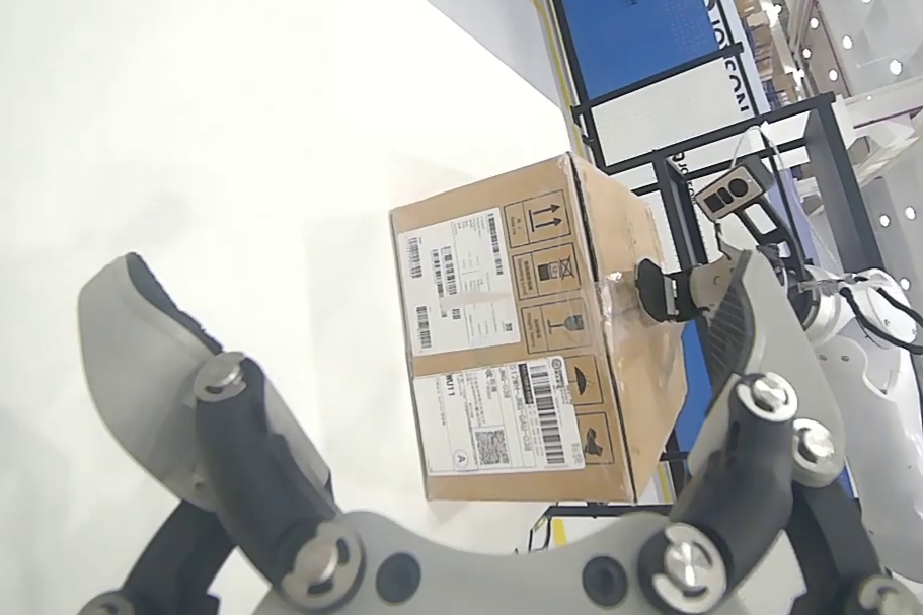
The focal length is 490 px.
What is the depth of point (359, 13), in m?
0.437
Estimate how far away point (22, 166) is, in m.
0.193
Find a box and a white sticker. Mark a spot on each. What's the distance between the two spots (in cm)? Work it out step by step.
Box: at (548, 389), depth ~ 33.5 cm
White sticker: at (498, 418), depth ~ 34.9 cm
Difference across the image ~ 4.3 cm
Depth difference = 34.9 - 33.5 = 1.4 cm
Distance = sqrt(difference across the image**2 + depth difference**2) = sqrt(4.3**2 + 1.4**2) = 4.5 cm
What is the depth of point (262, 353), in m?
0.278
